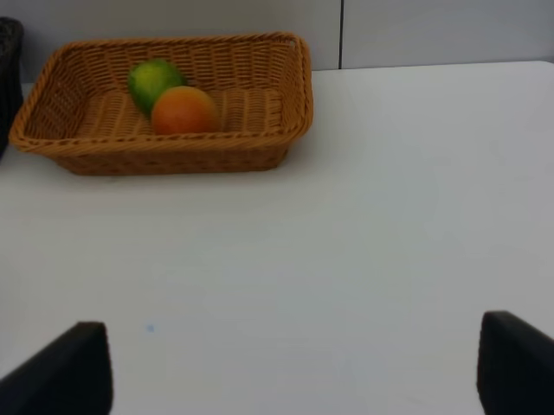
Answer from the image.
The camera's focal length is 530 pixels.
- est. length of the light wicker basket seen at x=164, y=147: 29.4 centimetres.
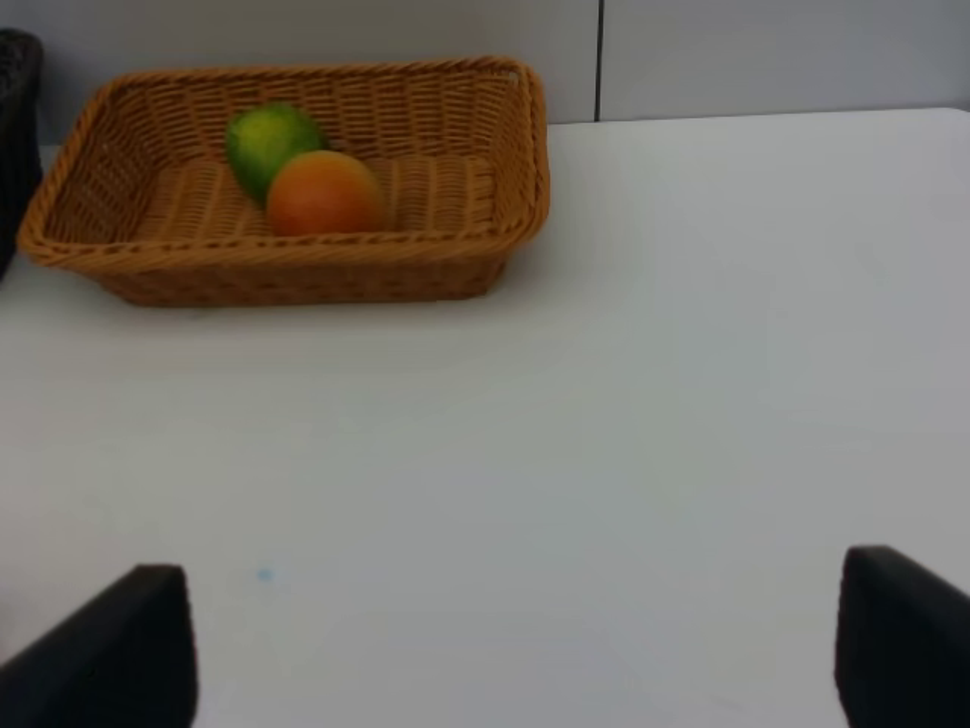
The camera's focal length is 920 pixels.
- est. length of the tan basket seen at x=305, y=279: 29.4 centimetres.
